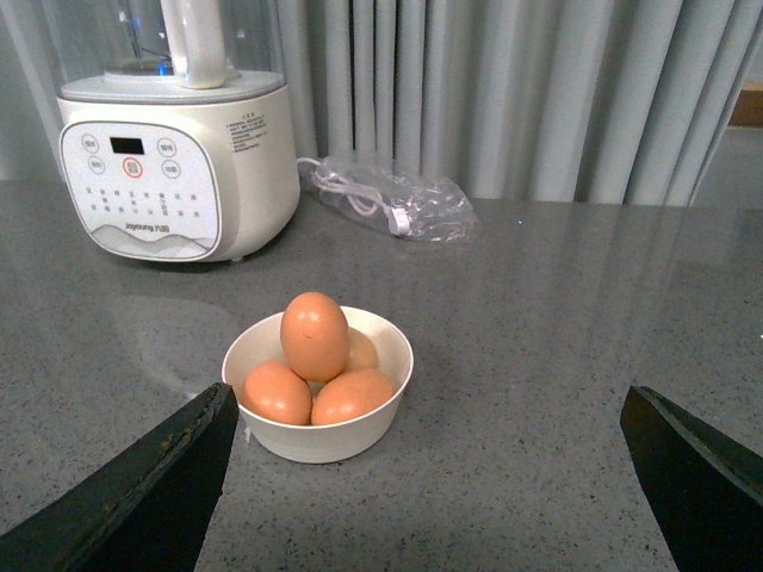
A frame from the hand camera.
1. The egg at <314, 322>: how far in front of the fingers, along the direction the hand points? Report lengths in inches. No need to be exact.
About 6 inches.
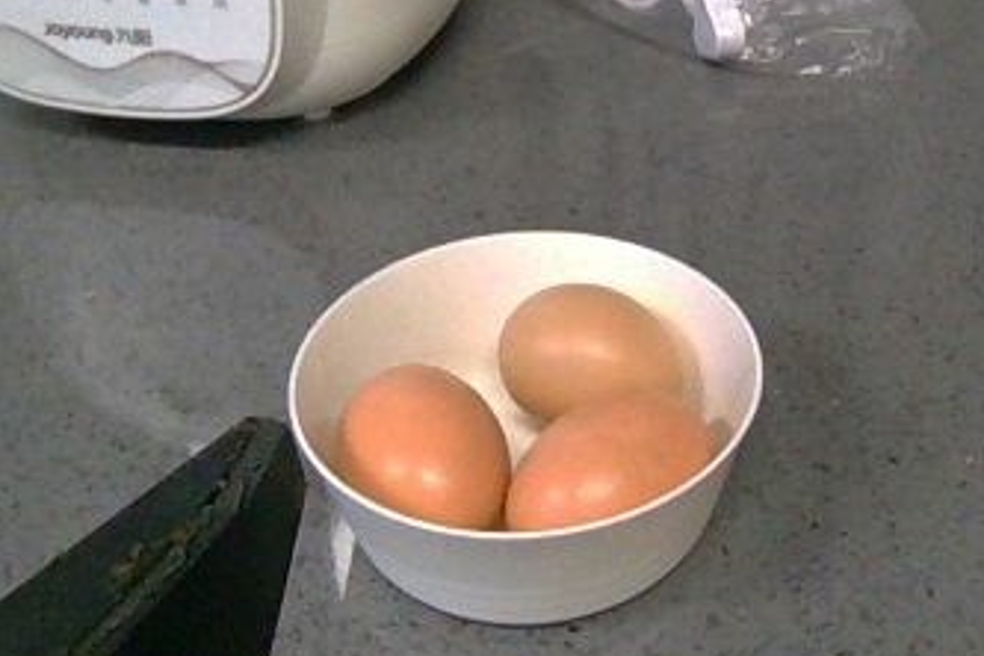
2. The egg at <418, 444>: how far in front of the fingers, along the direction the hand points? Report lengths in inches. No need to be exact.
About 5 inches.
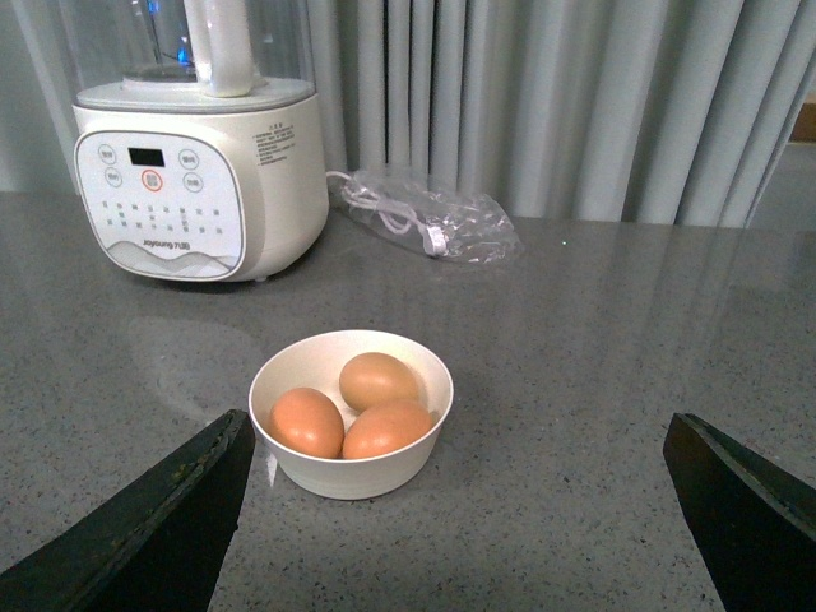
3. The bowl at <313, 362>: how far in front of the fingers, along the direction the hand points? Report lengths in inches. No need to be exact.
About 8 inches.
